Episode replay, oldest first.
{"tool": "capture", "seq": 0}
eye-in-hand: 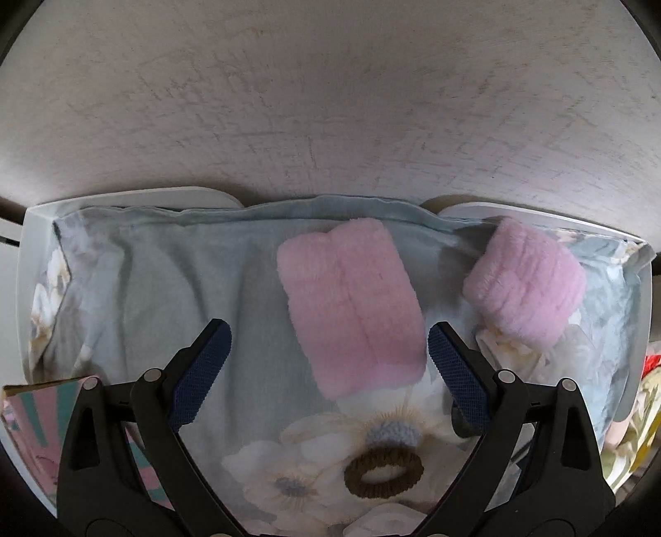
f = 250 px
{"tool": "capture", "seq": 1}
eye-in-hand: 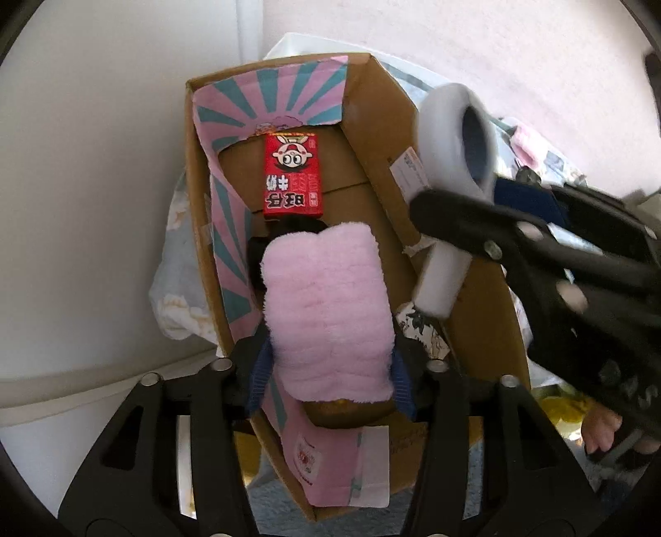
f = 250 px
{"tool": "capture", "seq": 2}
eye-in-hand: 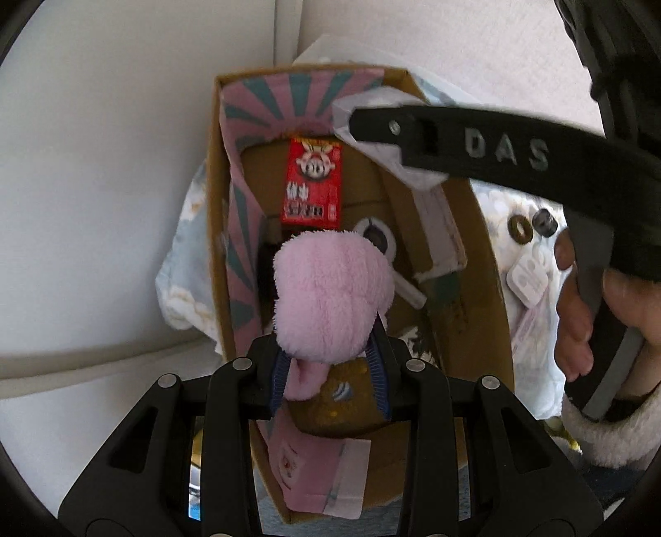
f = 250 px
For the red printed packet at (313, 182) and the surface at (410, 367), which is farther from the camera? red printed packet at (313, 182)
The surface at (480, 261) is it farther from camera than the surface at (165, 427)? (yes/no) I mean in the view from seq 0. yes
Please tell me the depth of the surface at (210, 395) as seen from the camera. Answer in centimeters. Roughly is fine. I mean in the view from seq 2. 6
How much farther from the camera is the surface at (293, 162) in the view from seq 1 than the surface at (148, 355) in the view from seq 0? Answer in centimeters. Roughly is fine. 10
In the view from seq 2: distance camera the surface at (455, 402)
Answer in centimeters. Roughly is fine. 6
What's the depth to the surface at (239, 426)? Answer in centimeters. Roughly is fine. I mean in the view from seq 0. 13
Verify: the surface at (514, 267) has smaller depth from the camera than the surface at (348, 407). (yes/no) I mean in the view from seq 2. no
